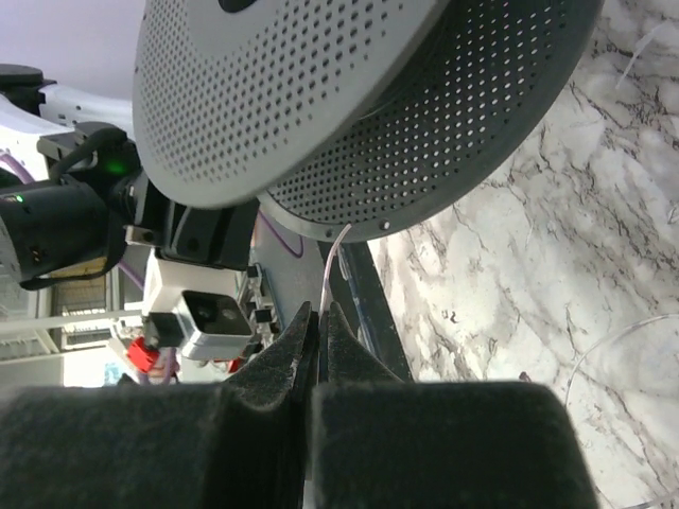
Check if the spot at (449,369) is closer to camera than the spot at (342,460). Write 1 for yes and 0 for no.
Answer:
0
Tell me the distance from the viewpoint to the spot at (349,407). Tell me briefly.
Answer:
Looks like 33mm.
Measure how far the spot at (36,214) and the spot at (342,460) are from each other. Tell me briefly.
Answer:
It comes to 301mm.
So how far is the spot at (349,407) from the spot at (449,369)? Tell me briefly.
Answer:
roughly 352mm
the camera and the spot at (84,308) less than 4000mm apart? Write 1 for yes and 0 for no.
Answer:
1
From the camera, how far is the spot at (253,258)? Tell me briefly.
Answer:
Estimated at 1043mm.
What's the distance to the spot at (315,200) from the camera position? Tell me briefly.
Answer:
It's roughly 194mm from the lens.
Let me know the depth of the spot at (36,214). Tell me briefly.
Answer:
258mm from the camera.
